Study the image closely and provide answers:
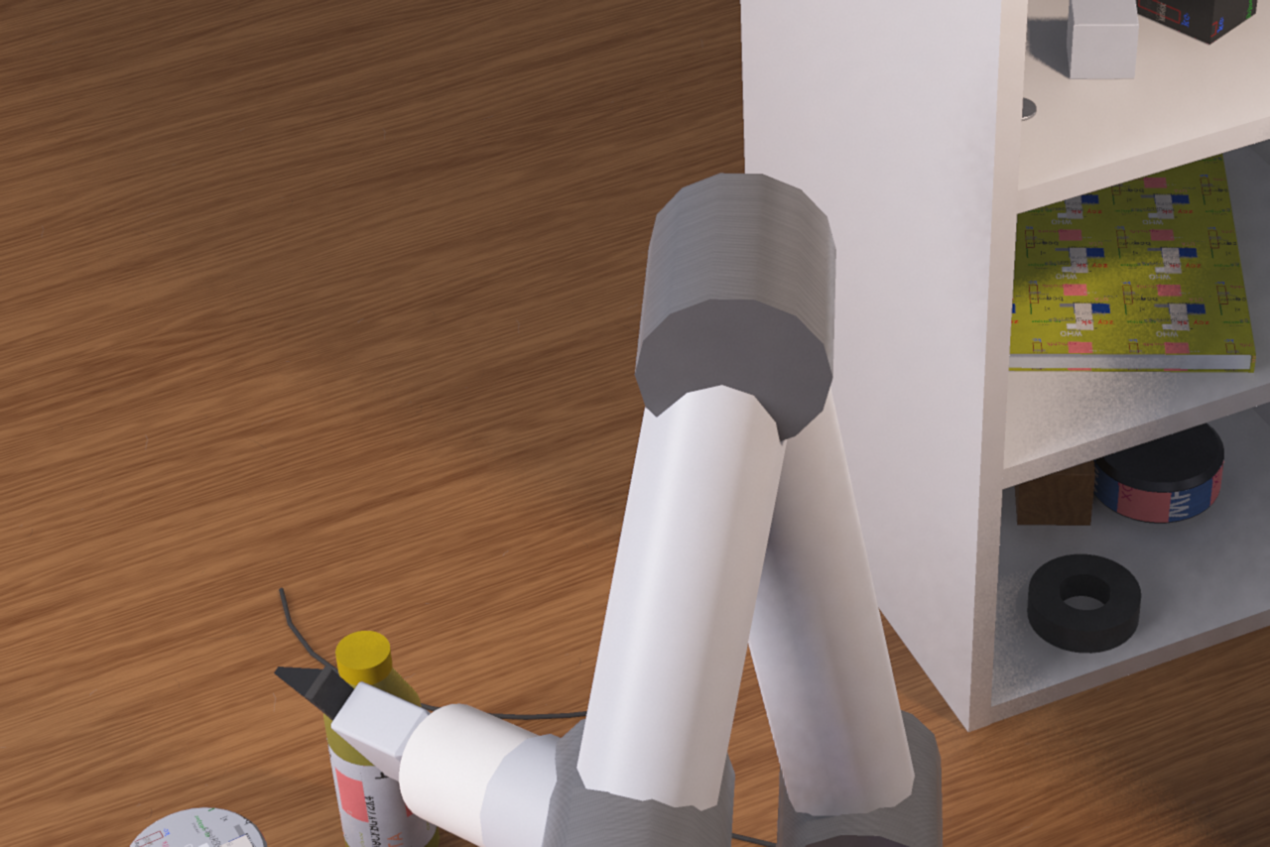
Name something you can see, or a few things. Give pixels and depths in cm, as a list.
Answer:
- book (1133, 279): 162.4 cm

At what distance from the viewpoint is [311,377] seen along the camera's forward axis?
193.8 cm

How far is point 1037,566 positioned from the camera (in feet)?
5.69

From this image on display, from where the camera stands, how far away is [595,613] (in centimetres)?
174.1

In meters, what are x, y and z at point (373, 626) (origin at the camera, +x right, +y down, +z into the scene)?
(-0.166, 0.129, 1.742)

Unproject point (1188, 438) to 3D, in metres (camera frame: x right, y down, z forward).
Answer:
(0.357, 0.010, 1.767)

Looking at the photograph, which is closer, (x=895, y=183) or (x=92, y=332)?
(x=895, y=183)

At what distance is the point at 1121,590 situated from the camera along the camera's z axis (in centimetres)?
168.6

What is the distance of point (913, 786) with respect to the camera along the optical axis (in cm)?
141.2

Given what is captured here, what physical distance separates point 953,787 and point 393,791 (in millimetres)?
332

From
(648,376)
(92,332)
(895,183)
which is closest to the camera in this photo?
(648,376)

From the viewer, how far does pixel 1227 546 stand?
173.9 cm

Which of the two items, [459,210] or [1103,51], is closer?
[1103,51]

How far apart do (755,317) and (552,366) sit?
773 millimetres

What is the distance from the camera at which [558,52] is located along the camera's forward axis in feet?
7.38

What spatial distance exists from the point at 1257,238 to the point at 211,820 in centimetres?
72.1

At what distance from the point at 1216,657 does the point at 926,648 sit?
181 millimetres

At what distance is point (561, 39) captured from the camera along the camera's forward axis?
89.14 inches
